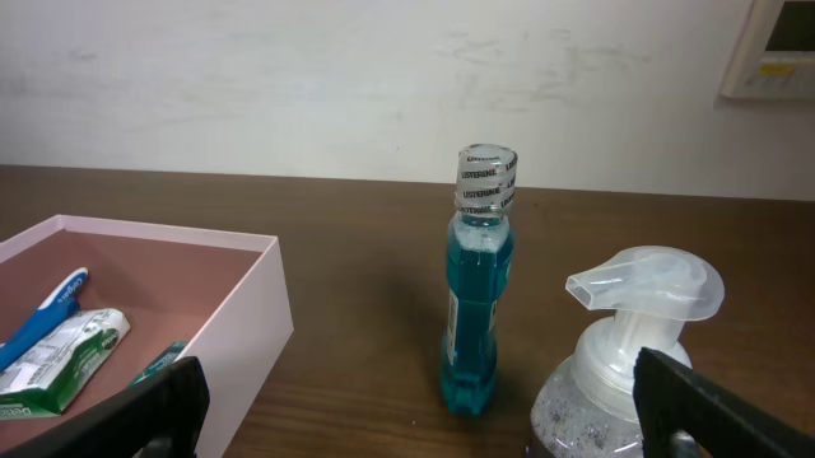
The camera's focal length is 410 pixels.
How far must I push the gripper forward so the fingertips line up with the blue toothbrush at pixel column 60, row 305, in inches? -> Approx. 8 in.
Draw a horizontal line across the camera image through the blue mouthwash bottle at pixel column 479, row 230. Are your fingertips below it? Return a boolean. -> True.
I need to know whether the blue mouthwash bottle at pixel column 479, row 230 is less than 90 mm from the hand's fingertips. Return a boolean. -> False
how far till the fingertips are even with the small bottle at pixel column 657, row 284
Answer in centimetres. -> Approx. 5 cm.
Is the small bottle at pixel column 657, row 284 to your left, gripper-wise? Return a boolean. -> False
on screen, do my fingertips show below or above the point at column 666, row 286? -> Below.
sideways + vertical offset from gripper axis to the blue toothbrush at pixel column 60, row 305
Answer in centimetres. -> 28 cm left / 12 cm down.
